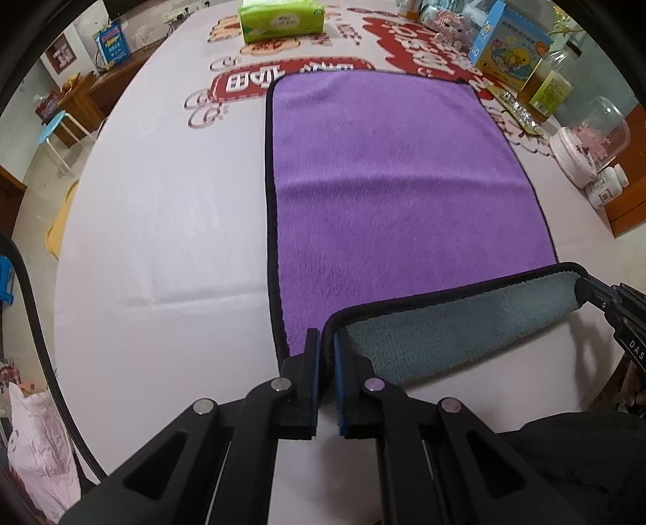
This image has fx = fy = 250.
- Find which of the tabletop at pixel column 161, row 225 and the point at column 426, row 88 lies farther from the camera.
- The point at column 426, row 88.
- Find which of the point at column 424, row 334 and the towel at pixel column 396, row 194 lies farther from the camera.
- The towel at pixel column 396, row 194.
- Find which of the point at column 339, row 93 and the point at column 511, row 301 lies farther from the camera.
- The point at column 339, row 93.
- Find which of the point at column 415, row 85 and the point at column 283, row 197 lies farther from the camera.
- The point at column 415, row 85.
